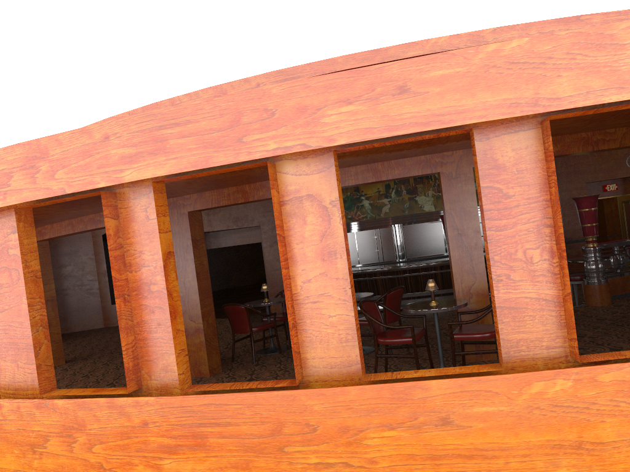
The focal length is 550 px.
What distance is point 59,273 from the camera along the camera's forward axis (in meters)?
13.3

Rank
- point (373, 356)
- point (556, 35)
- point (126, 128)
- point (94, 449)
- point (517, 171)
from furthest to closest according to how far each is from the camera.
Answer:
point (373, 356), point (94, 449), point (126, 128), point (517, 171), point (556, 35)

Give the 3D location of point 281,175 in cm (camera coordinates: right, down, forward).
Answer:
(-22, -45, 360)

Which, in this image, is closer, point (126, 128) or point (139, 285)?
point (126, 128)

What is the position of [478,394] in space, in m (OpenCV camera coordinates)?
(0.95, 0.88, 3.19)

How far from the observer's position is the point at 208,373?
22.0 feet

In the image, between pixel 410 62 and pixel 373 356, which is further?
pixel 373 356

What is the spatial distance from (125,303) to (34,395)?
1.29 meters

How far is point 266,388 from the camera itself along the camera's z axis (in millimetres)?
3695

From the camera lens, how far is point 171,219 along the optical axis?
680 cm

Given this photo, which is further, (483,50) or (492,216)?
(492,216)

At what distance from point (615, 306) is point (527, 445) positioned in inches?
219

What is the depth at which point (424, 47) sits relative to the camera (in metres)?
5.86

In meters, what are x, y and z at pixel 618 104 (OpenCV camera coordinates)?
(1.81, -0.83, 3.25)

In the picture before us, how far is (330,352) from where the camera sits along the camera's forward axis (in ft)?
11.7

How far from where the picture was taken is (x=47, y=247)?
8980 millimetres

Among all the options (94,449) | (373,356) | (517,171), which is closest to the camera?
(517,171)

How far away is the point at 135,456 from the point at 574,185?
14305 millimetres

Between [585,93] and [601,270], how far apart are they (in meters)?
5.70

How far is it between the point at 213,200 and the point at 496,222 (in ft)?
13.0

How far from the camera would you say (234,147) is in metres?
3.45

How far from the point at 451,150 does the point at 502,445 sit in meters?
3.36

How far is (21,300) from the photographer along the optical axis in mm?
4394
